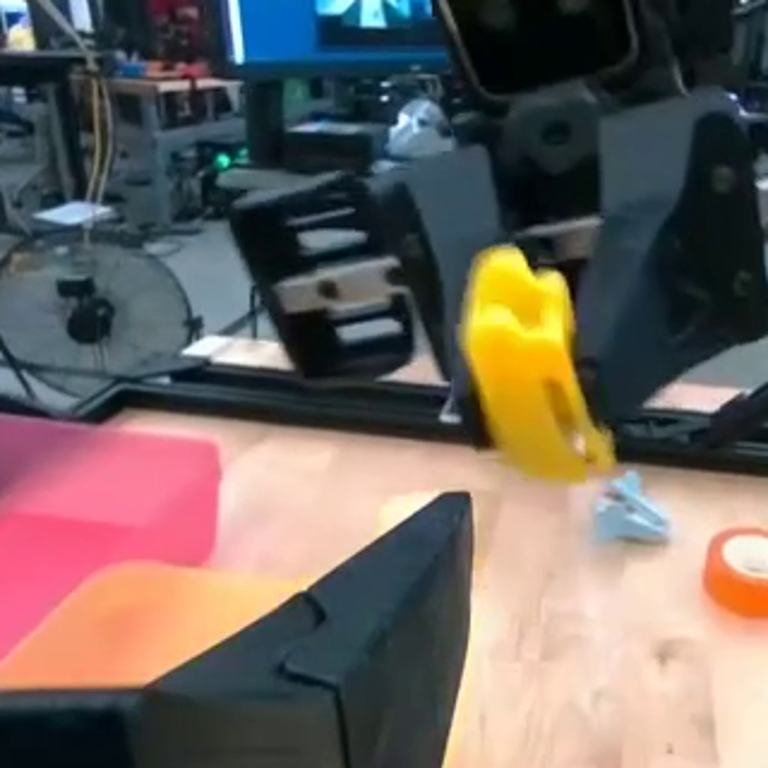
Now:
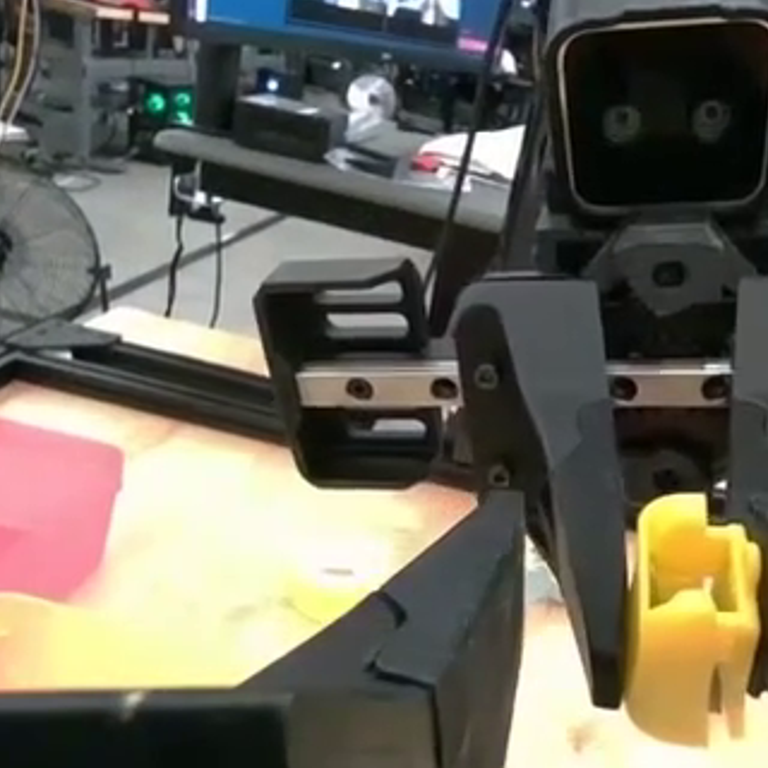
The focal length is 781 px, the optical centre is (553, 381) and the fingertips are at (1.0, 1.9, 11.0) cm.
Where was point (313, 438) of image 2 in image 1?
[308, 346]
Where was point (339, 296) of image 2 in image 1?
[303, 219]
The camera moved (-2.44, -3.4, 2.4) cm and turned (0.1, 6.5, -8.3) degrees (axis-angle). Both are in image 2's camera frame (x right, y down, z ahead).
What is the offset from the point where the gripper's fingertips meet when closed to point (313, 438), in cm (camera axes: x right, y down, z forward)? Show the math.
In image 1: (308, 346)
Lens distortion: small
Without the rotation = (308, 346) rotated by (-0.1, -6.5, 8.3) degrees = (215, 303)
Shift in y = 303 - 438 = -135 px
Pixels from centre = 303 - 381 = -78 px
Depth = (focal length * move down - pixels from centre * move ahead) / shift = (781 * (-3.4) - (-78) * 2.4) / (-135) = (-2655.4 - (-187.2)) / (-135) = -2468.2 / (-135) = 18.3 cm
Right of the camera = (x - centre x) * depth / focal length = (313 - 553) * 18.3 / 781 = -5.6 cm
Down from the camera = (y - centre y) * depth / focal length = (438 - 381) * 18.3 / 781 = 1.3 cm
Offset = (right, down, depth) - fingertips = (-5.6, 1.3, 18.3) - (1.0, 1.9, 11.0) = (-6.6, -0.6, 7.3) cm
Between the fingers? no
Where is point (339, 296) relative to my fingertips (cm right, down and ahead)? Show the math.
In image 1: (303, 219)
Lens distortion: small
Without the rotation = (303, 219) rotated by (-0.1, -6.5, 8.3) degrees = (229, 171)
Shift in y = 171 - 296 = -125 px
Pixels from centre = 171 - 381 = -210 px
Depth = (focal length * move down - pixels from centre * move ahead) / shift = (781 * (-3.4) - (-210) * 2.4) / (-125) = (-2655.4 - (-504)) / (-125) = -2151.4 / (-125) = 17.2 cm
Right of the camera = (x - centre x) * depth / focal length = (339 - 553) * 17.2 / 781 = -4.7 cm
Down from the camera = (y - centre y) * depth / focal length = (296 - 381) * 17.2 / 781 = -1.9 cm
Offset = (right, down, depth) - fingertips = (-4.7, -1.9, 17.2) - (1.0, 1.9, 11.0) = (-5.7, -3.8, 6.2) cm
Between the fingers? no
